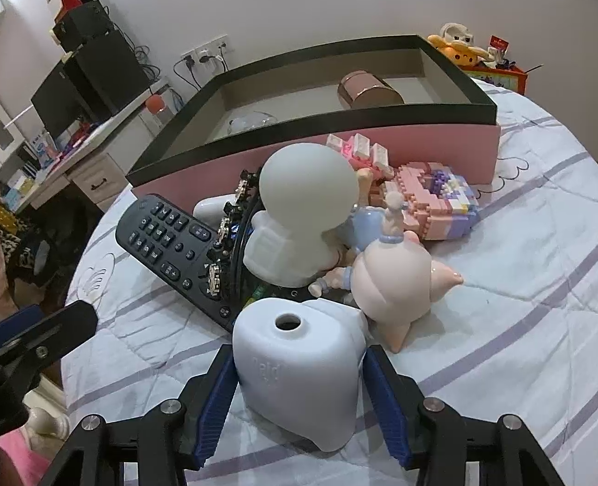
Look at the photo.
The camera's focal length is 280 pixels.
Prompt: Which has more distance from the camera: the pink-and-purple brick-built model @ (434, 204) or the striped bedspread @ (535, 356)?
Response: the pink-and-purple brick-built model

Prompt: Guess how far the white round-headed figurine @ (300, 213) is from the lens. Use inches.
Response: 5 inches

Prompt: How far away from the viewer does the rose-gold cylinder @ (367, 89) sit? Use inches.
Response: 7 inches

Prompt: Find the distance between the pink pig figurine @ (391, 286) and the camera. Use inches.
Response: 4 inches

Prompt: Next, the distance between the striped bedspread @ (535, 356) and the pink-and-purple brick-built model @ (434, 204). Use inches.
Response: 4 inches

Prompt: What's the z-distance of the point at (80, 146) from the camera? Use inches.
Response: 34 inches

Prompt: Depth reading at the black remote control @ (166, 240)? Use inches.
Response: 6 inches

